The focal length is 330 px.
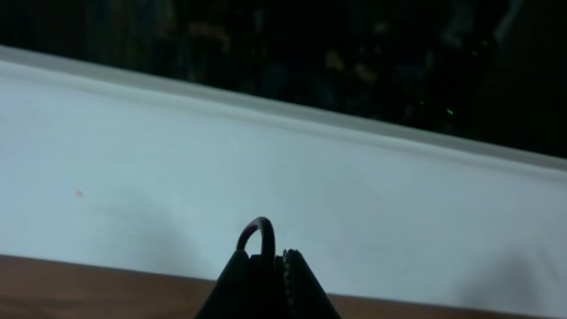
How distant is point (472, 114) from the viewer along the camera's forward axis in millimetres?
657

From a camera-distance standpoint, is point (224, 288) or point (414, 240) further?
point (414, 240)

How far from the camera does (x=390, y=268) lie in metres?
0.69

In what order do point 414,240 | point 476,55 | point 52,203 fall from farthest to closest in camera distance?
point 414,240
point 476,55
point 52,203

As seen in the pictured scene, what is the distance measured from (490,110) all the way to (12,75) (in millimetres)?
813

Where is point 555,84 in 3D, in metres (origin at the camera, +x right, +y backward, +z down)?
(0.512, -0.640, -0.142)

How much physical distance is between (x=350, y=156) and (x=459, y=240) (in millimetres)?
310

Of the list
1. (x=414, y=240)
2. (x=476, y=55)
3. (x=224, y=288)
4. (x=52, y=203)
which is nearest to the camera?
(x=224, y=288)

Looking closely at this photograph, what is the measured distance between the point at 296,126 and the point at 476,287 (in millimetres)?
571

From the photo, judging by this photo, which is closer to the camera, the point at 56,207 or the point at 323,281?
the point at 56,207

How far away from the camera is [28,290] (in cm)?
55.0

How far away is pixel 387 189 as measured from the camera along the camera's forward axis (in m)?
0.59

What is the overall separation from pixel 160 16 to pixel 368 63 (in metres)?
0.37

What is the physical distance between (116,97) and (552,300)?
1.01 meters

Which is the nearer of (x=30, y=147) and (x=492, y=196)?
(x=30, y=147)

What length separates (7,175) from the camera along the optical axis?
1.693ft

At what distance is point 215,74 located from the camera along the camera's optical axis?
58.6 cm

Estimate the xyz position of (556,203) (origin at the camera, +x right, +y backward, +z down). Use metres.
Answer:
(0.514, -0.645, 0.084)

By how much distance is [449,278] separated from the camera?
0.72 m

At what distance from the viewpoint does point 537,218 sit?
2.162ft

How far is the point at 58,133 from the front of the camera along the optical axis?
1.606ft

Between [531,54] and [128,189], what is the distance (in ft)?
2.47

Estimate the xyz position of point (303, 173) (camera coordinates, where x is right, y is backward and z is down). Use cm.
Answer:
(3.3, -56.1, 2.3)
